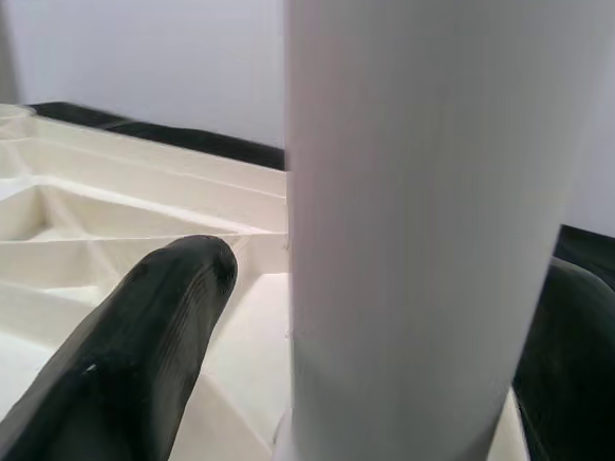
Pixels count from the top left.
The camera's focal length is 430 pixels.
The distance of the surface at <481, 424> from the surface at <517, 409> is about 1.2 cm.
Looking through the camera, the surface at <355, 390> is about 6.1 cm away.
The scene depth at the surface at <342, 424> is 6.5 cm.
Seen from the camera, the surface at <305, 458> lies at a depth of 7.3 cm.
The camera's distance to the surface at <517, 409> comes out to 7.1 cm.
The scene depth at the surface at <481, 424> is 6.4 cm.
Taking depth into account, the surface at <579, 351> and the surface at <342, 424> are 3.7 cm apart.
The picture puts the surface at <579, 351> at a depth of 6.3 cm.
